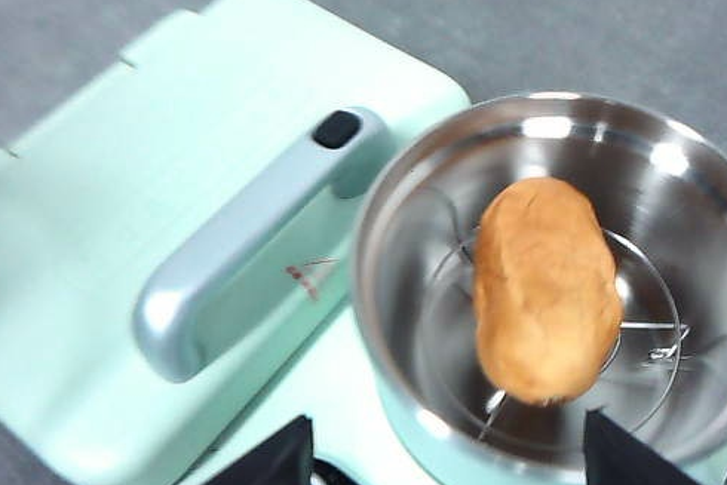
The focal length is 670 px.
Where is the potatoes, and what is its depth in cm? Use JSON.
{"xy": [546, 288], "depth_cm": 23.4}
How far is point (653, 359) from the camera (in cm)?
27.5
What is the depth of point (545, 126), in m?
0.278
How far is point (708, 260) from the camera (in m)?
0.266
